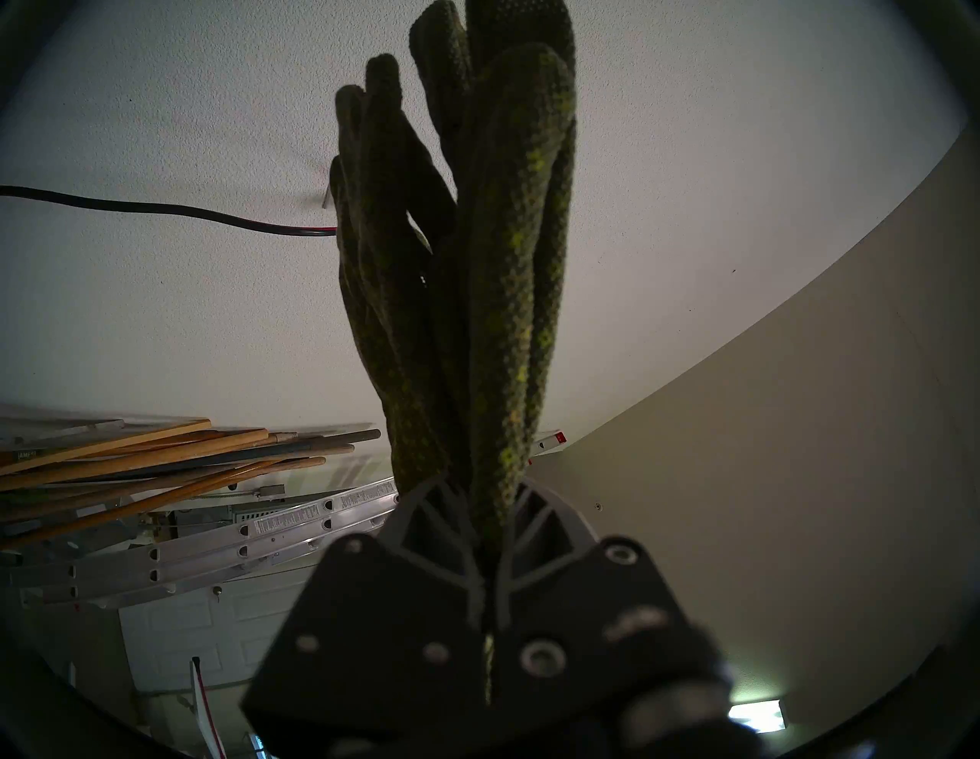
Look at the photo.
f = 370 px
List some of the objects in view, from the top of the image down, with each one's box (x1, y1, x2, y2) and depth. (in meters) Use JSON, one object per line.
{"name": "wooden tool handle", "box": [0, 457, 325, 550], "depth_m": 1.007}
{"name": "white door", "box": [119, 566, 315, 693], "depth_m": 2.263}

